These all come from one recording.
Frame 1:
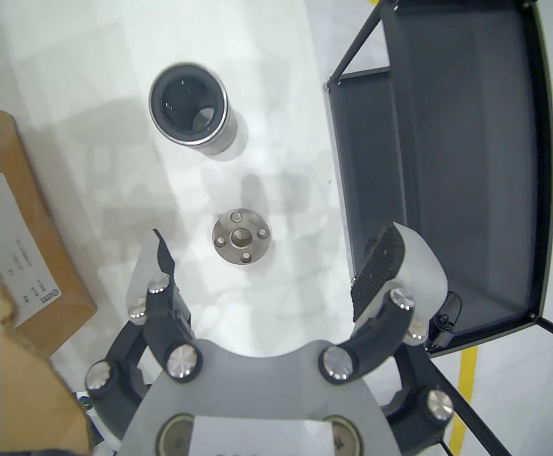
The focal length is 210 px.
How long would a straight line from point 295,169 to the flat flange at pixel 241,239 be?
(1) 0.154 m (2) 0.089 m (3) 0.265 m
(2) 0.089 m
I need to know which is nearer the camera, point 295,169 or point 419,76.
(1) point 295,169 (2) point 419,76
(1) point 295,169
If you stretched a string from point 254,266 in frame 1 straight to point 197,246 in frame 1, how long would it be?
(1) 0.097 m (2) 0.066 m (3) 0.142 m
(2) 0.066 m
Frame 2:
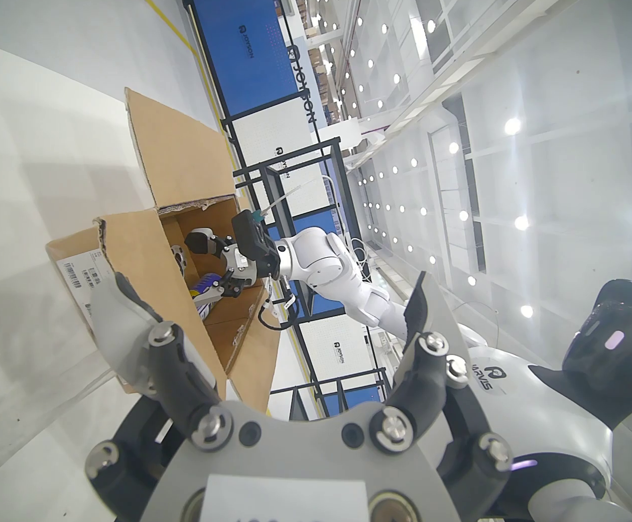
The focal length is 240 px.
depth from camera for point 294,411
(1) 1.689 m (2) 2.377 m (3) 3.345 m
(1) 1.689 m
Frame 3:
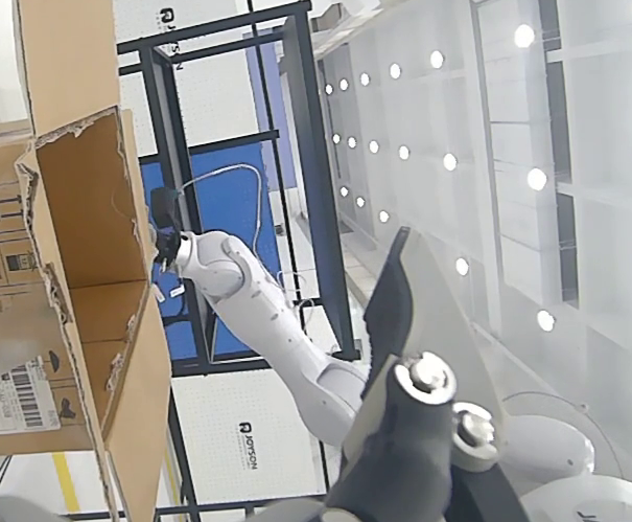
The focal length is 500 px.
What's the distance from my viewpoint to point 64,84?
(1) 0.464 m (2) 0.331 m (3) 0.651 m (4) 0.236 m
(2) 0.331 m
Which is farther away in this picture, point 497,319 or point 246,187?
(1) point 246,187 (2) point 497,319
(2) point 497,319
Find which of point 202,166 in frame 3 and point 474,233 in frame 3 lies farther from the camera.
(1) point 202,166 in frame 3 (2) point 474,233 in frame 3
(2) point 474,233 in frame 3
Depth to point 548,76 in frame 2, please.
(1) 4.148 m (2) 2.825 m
(2) 2.825 m
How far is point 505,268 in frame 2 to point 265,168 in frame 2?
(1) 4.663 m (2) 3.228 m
(1) 4.663 m
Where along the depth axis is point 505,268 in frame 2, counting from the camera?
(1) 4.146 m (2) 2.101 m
(1) 4.146 m
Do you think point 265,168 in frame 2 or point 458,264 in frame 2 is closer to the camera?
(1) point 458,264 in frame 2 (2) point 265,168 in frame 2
(2) point 265,168 in frame 2
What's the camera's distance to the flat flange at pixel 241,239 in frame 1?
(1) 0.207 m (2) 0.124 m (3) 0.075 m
(1) 0.207 m
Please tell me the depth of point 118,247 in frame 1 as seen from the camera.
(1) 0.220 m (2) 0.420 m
(1) 0.220 m
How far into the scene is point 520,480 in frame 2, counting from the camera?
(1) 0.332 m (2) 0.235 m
(1) 0.332 m
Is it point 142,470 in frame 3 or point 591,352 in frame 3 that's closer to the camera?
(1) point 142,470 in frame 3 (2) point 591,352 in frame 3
(1) point 142,470 in frame 3
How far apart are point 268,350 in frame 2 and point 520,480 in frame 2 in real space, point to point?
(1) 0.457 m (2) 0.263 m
(1) 0.457 m
